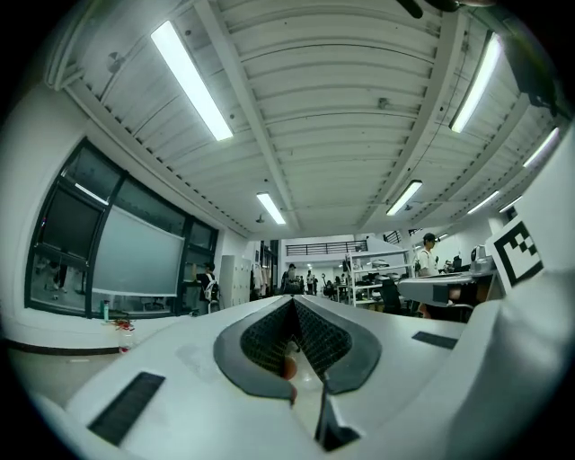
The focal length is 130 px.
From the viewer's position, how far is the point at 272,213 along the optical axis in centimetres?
257.8

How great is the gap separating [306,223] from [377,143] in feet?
9.03

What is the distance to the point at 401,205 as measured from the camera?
7.211ft

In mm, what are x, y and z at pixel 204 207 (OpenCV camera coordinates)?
(-1897, -491, 2673)

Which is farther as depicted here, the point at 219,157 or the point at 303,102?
the point at 219,157

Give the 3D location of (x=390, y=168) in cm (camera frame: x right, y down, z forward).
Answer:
(161.3, -99.4, 182.0)

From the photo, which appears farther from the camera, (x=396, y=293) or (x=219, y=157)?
(x=396, y=293)

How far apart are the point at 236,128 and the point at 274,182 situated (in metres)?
1.09

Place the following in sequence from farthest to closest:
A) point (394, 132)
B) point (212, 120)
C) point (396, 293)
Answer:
point (396, 293) > point (394, 132) > point (212, 120)

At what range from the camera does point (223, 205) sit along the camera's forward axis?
2.96 metres

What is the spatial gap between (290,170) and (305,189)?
0.55 metres

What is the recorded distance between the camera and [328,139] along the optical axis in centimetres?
149.7

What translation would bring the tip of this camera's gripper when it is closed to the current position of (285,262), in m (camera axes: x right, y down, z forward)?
(-0.293, 1.591, 6.471)

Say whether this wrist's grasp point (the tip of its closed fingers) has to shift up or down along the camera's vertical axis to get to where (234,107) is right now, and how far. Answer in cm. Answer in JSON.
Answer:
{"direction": "up", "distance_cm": 133.9}

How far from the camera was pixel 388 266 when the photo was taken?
3068 millimetres

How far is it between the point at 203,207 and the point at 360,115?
3.16 meters

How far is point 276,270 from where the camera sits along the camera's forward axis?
6.58m

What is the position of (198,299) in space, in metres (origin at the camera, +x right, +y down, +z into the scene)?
(-2.172, 1.645, 2.618)

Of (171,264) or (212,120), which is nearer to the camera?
(212,120)

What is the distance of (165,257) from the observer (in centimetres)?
203.6

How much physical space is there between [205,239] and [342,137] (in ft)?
11.83

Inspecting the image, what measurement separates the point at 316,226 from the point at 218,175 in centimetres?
303.2

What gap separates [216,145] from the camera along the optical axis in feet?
4.97

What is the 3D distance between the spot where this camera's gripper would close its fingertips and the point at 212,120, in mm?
1482

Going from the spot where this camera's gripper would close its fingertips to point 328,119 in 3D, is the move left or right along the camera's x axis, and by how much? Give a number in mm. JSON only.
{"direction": "right", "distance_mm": 407}

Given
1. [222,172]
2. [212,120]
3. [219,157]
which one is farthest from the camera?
[222,172]

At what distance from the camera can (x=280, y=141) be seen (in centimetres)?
153.7
